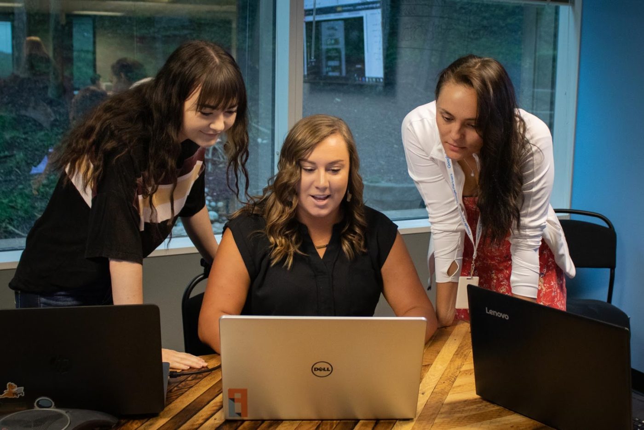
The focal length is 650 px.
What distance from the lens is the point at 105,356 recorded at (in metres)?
1.29

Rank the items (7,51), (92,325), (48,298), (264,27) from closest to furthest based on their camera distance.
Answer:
(92,325)
(48,298)
(7,51)
(264,27)

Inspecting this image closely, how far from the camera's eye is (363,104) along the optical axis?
3855mm

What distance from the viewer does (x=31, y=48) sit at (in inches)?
113

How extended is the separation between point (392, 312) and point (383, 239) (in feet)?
6.26

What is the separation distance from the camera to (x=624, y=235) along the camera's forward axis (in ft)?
11.8

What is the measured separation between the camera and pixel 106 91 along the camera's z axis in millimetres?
3084

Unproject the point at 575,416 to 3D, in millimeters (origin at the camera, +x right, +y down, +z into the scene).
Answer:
(506, 402, 1304)

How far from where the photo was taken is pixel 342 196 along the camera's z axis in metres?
1.87

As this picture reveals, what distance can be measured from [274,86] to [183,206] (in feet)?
5.56

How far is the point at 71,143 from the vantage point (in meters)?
1.63

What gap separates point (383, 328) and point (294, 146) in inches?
28.1

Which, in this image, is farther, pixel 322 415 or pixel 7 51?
pixel 7 51

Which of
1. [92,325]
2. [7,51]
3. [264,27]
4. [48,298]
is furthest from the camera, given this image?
[264,27]

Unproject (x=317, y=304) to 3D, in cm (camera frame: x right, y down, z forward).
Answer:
(-1, 26, 189)

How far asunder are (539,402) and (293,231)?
83 cm

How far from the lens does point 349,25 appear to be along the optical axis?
3.69m

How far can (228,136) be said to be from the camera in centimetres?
184

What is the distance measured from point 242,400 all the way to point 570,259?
1.33m

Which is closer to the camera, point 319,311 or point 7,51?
point 319,311

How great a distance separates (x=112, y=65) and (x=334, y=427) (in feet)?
7.58

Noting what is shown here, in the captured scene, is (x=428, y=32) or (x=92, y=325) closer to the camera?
(x=92, y=325)

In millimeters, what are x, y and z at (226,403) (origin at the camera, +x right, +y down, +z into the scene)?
(-198, 393, 1357)
